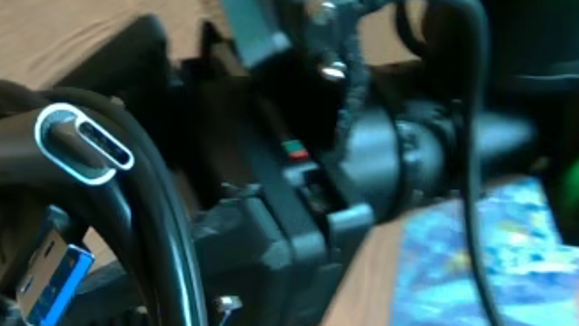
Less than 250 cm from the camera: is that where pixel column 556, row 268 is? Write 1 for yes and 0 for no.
1

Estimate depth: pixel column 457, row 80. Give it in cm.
~20.0 cm

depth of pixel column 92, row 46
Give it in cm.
~60.4 cm

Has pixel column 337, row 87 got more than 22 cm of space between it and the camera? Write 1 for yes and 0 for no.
0

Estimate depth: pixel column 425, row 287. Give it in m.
~0.932 m

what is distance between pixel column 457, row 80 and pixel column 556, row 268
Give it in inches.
~37.7 in

